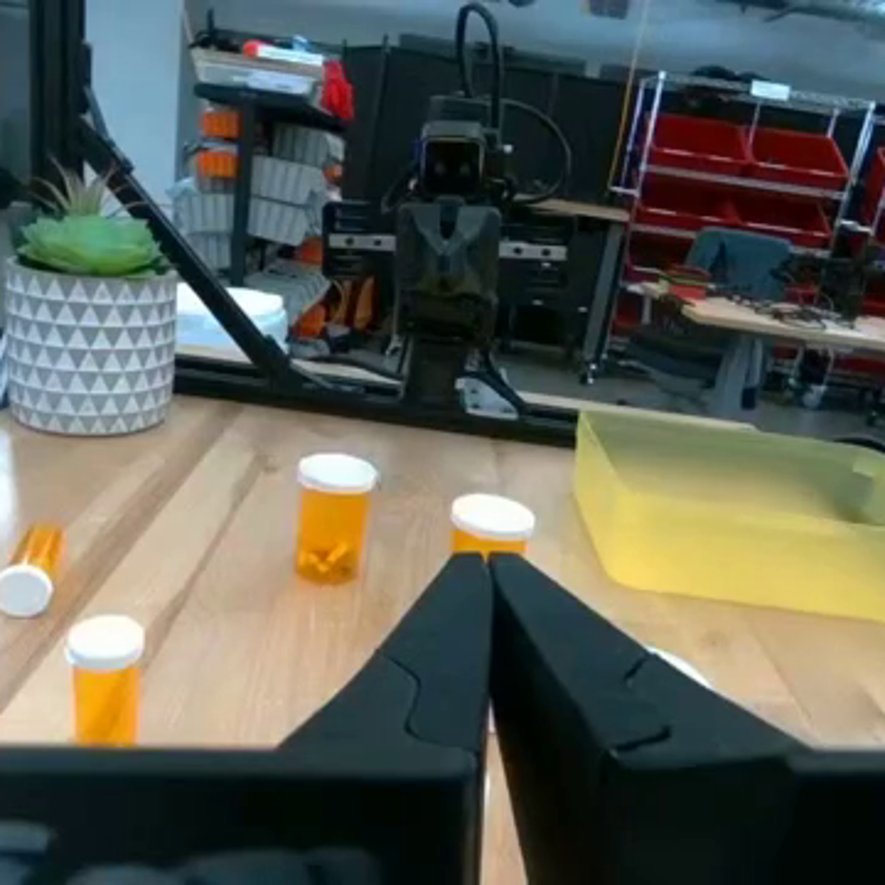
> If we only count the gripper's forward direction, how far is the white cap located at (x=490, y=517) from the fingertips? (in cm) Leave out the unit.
29.4
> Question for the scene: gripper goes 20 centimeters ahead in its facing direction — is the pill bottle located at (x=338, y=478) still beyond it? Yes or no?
yes
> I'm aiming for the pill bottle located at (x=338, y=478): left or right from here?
left
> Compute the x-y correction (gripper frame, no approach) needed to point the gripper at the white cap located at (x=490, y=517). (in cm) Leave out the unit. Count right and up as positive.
3.6, -13.1
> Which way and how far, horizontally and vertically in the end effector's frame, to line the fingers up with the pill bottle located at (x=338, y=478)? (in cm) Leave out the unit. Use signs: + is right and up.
-4.8, -12.0
